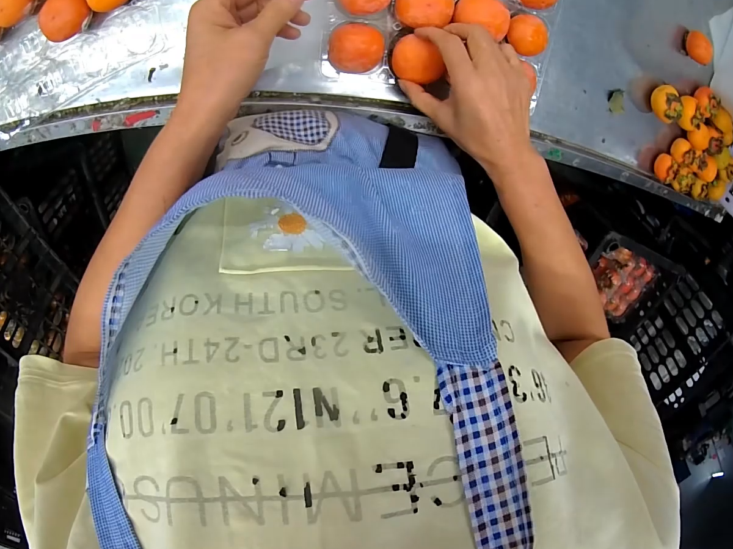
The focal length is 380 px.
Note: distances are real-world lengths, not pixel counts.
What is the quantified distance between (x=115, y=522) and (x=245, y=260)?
129 mm

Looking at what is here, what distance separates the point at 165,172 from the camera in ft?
0.671

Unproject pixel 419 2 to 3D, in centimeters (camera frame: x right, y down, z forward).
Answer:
(4.9, -22.9, 25.3)

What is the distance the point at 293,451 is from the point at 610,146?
510 mm

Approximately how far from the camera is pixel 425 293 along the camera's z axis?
154 millimetres

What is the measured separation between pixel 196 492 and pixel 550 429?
0.142 m

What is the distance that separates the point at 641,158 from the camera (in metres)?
0.441

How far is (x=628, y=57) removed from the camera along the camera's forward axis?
0.332m

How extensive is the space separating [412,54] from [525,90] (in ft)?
0.320

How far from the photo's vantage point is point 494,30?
0.270 meters

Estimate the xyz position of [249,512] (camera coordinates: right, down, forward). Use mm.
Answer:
(-39, 81, 105)

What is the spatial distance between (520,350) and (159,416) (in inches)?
5.90

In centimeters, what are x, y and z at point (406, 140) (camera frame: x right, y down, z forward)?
(3.7, -11.9, 31.9)

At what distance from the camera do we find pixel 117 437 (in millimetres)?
116

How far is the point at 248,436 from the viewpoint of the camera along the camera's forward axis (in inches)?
4.67

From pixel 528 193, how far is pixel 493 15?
16.6 cm

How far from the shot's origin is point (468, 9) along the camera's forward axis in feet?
0.868

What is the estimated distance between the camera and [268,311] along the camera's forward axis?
14.8 centimetres
